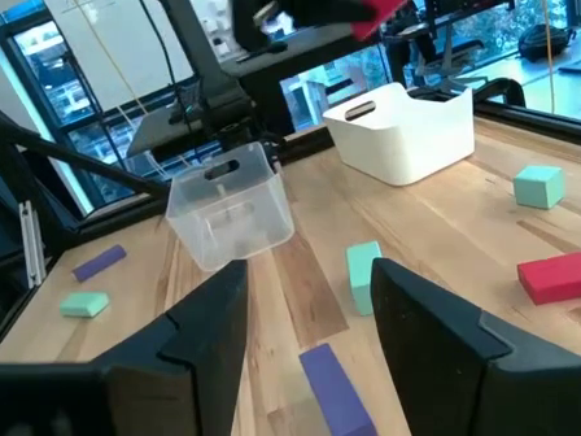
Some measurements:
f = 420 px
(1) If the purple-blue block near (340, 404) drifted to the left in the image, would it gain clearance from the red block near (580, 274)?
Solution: Yes
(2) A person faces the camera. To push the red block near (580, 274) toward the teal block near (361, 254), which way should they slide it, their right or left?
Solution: Right
